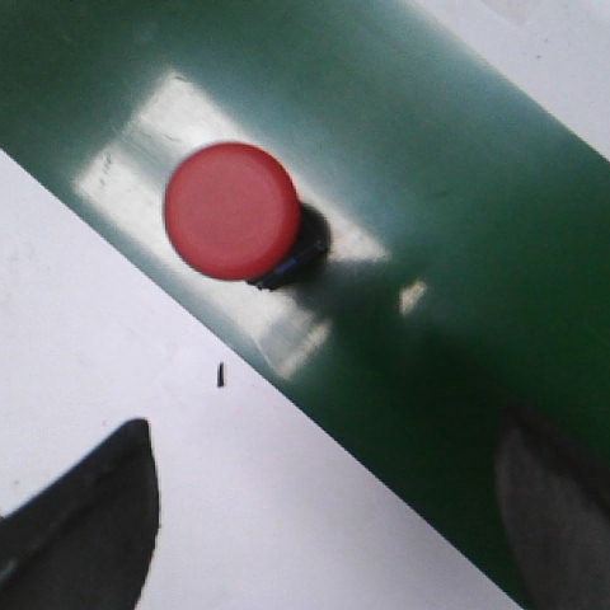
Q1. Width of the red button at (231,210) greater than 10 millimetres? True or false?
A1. true

